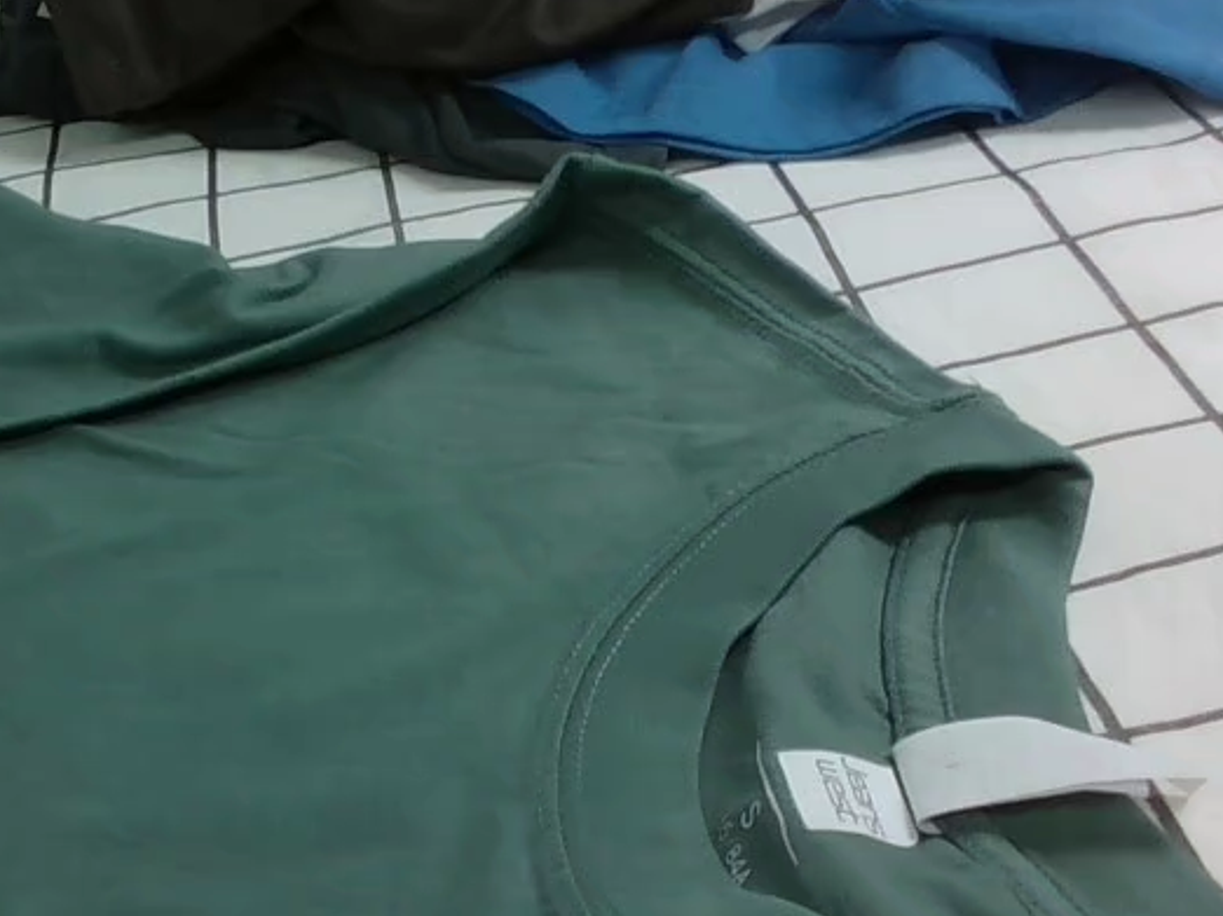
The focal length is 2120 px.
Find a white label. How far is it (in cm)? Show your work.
Location: (844, 793)
Endpoints: (769, 781), (910, 808)
Size in the image = sqrt((910 - 769)^2 + (808 - 781)^2) = 144 px
Real size: about 2.2 cm
Distance from the camera = focal length * real size / size in the image = 2120 * 2.2 / 144 = 32.4 cm
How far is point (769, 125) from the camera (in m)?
0.545
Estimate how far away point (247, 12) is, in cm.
59.3
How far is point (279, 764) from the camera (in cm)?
37.3
